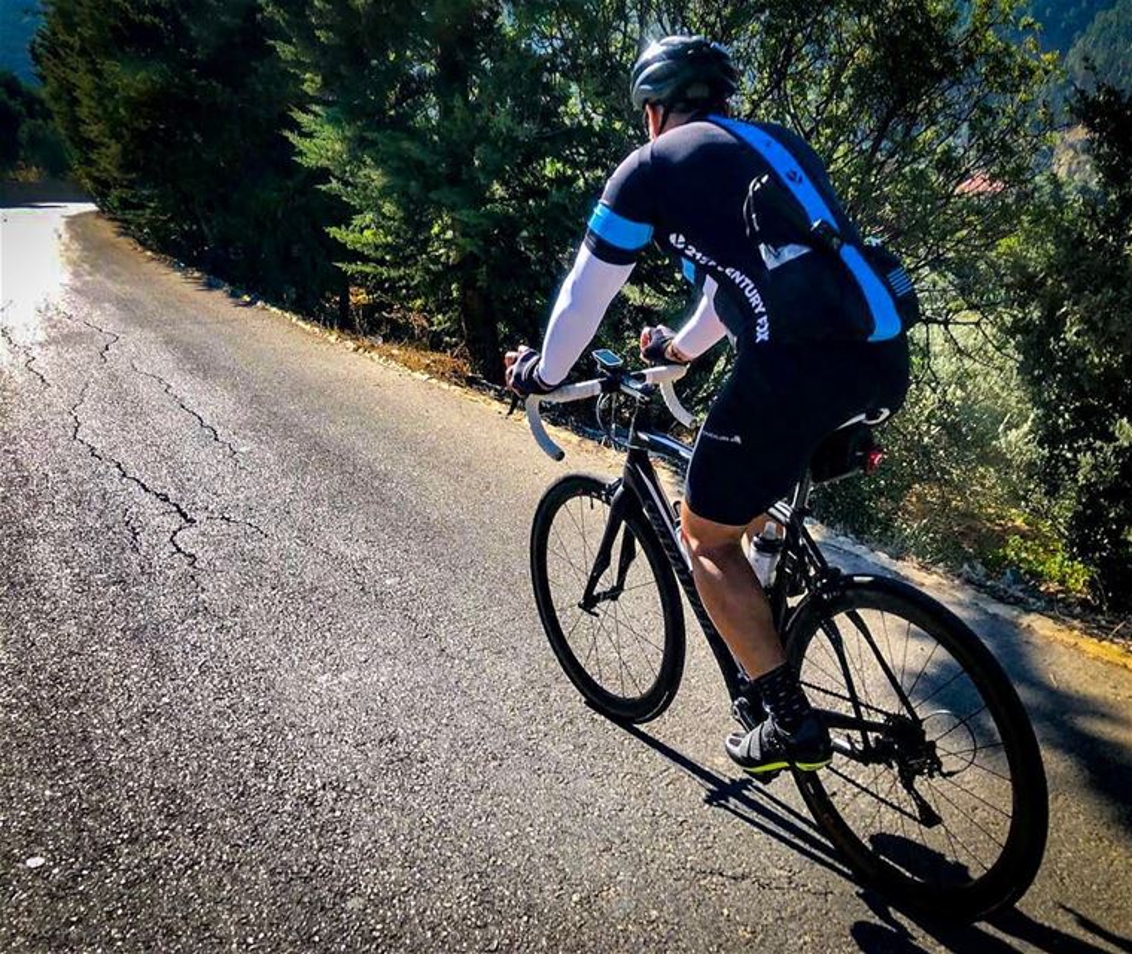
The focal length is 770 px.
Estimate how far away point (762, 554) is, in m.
2.393
